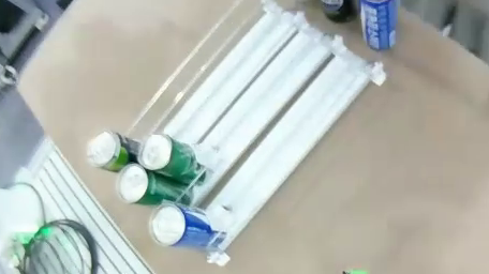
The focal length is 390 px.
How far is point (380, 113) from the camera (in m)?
0.54
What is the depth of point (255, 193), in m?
0.58
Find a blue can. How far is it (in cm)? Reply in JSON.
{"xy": [177, 226], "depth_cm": 46.4}
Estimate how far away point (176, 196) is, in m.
0.56
